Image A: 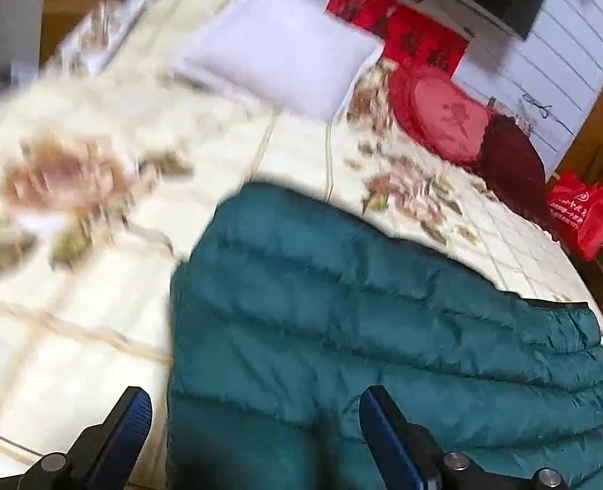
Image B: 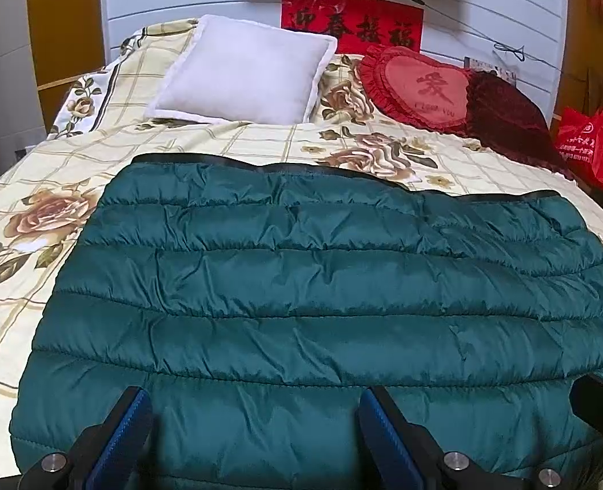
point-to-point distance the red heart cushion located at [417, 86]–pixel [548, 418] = 44.8 inches
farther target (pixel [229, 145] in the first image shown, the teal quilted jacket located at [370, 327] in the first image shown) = pixel [229, 145] in the first image shown
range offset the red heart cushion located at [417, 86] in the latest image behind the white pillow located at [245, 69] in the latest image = 10.2 inches
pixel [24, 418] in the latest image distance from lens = 4.2 inches
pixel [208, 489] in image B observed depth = 4.3 inches
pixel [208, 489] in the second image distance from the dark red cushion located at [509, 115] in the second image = 55.0 inches
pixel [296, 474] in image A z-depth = 4.7 inches
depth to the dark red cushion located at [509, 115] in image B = 42.6 inches
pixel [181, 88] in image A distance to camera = 25.2 inches
